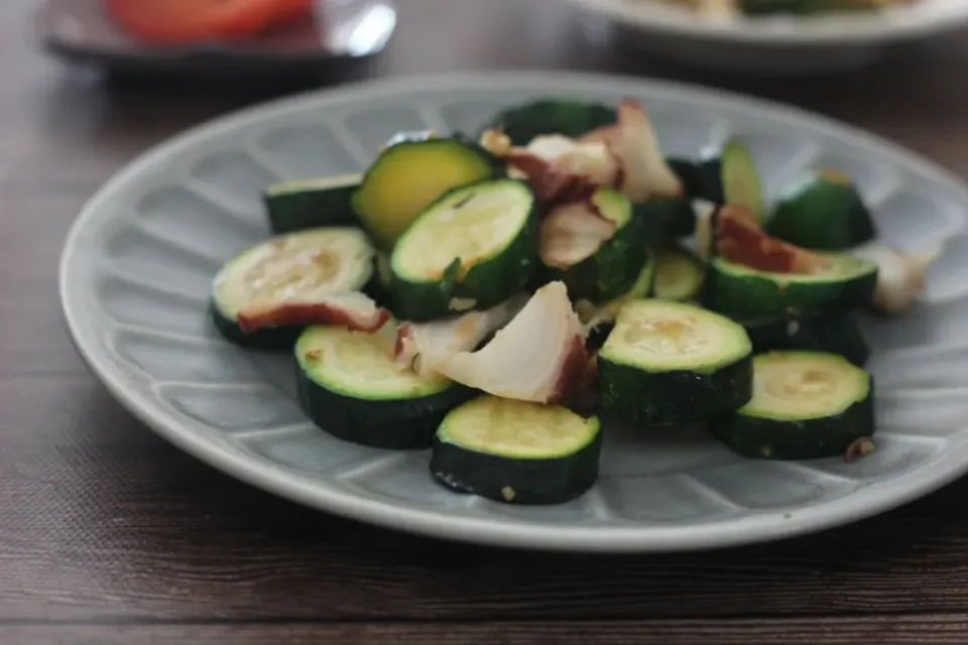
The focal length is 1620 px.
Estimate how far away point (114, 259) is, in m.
0.40
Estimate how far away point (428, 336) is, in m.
0.37
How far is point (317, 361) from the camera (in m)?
0.36
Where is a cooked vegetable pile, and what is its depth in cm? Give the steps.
Location: (570, 300)
Endpoints: (212, 295), (908, 305)
Apparent span = sqrt((908 - 212)^2 + (305 - 295)^2) = 696 px
Physical span ≈ 16.5 cm
Depth = focal length * physical span / apparent span = 1620 * 16.5 / 696 = 38.4 cm
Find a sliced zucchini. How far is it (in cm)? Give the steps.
Location: (790, 288)
Endpoints: (703, 292), (876, 282)
Apparent span = sqrt((876 - 703)^2 + (292 - 282)^2) = 173 px
Physical span ≈ 4.2 cm
Depth = focal length * physical span / apparent span = 1620 * 4.2 / 173 = 39.3 cm
